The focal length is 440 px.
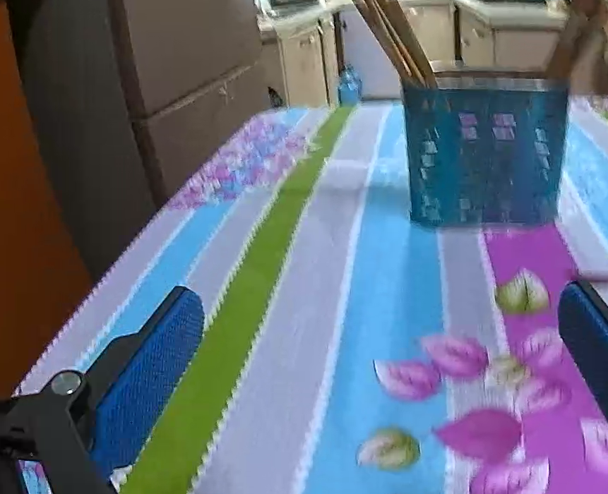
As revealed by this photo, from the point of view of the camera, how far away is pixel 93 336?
0.345 metres

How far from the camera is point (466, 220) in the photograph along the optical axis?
15.19 inches

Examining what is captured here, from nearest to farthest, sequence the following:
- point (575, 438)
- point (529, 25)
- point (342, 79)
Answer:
point (575, 438) → point (529, 25) → point (342, 79)

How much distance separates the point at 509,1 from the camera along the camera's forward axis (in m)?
1.653

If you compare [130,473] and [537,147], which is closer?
[130,473]

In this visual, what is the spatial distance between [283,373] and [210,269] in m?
0.151

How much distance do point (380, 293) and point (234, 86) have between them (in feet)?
2.811

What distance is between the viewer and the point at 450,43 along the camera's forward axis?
254.4 centimetres

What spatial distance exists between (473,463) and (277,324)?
17.7cm

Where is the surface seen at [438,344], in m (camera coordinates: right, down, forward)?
(0.090, 0.070, 0.285)

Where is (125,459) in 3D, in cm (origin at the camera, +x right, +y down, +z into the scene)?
(-3.8, 4.5, 7.7)

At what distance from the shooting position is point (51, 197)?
819 mm

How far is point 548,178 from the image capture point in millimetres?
345

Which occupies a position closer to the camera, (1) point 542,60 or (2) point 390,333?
(2) point 390,333

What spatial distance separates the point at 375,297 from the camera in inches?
13.25

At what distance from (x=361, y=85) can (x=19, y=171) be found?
2591 millimetres

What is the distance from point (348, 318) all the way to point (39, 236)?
0.759m

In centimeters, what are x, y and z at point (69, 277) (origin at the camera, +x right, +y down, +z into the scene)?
(-53.9, 9.0, 89.0)

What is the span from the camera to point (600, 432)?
0.632ft

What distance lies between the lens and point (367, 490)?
8.20 inches

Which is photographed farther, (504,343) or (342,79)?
(342,79)

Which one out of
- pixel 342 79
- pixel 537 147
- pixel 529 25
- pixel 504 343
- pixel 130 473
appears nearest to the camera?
pixel 130 473

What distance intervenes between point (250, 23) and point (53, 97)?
1.901 feet
